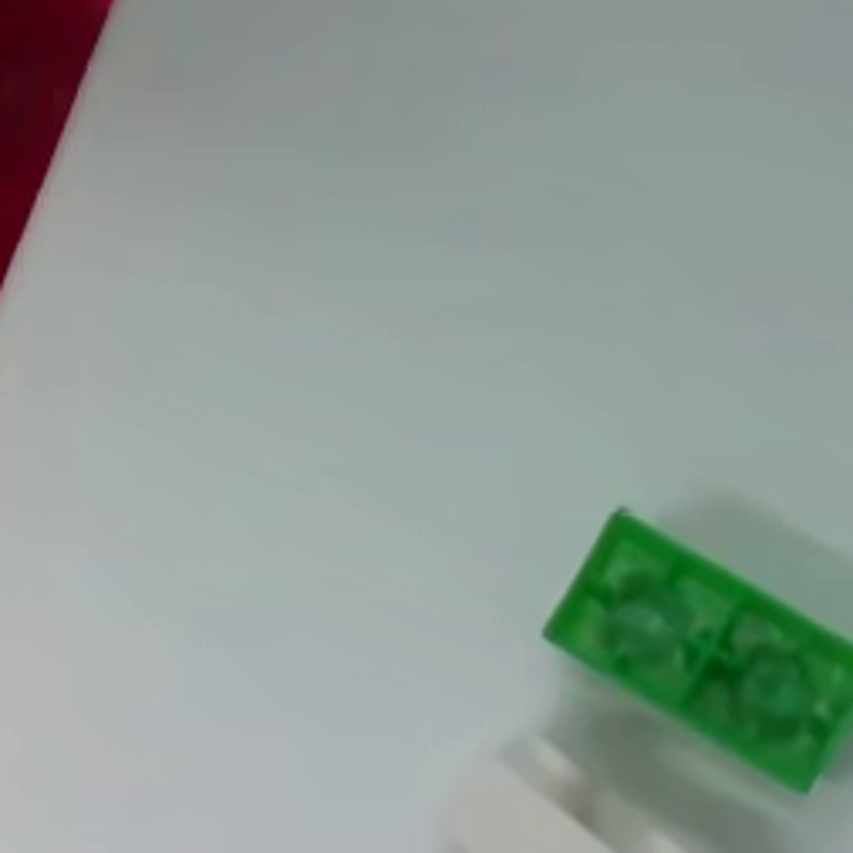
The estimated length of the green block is 3.2 cm.
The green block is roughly 1.6 cm across.
